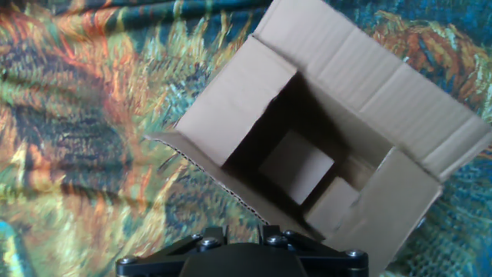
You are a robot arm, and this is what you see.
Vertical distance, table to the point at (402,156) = 14.4 centimeters.
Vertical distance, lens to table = 43.3 centimeters.
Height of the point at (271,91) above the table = 14.0 centimeters.
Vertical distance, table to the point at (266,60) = 14.0 centimeters.
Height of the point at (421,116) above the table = 15.1 centimeters.
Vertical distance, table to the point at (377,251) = 14.5 centimeters.
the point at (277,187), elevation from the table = 2.2 centimeters.
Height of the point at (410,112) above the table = 15.0 centimeters.
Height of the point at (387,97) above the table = 14.9 centimeters.
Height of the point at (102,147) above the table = 0.0 centimeters.
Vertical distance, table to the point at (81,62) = 0.0 centimeters.
